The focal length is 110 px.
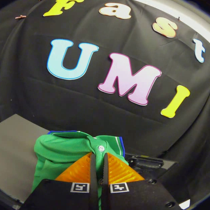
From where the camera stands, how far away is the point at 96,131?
79.8cm

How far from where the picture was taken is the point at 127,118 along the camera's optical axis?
76.3cm

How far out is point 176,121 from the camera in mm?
759

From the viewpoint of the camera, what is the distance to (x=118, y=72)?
2.186 feet

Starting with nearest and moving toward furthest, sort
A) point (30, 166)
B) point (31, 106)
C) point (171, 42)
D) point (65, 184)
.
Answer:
point (65, 184)
point (30, 166)
point (171, 42)
point (31, 106)

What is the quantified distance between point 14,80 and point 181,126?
1.483m

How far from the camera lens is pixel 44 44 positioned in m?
0.573

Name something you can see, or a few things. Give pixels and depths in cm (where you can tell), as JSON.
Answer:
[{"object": "blue-edged collar", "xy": [118, 141]}, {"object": "flat grey panel", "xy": [1, 153]}, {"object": "black cloth wall", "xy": [85, 99], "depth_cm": 72.9}, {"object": "green shirt", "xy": [65, 153], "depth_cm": 12.2}, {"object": "white button", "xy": [101, 147]}]

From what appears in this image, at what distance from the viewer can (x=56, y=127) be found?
806 millimetres

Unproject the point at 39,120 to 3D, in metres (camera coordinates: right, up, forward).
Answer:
(-0.542, -0.142, 0.796)

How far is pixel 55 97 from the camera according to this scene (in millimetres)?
726

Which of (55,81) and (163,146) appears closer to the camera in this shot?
(55,81)

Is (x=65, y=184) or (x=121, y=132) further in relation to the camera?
(x=121, y=132)

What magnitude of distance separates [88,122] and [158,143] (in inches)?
25.16

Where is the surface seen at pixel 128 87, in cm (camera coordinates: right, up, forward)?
(15.5, 12.8, 69.6)

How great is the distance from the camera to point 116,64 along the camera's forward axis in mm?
649

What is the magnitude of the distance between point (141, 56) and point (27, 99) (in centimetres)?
92.0

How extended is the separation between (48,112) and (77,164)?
783 mm
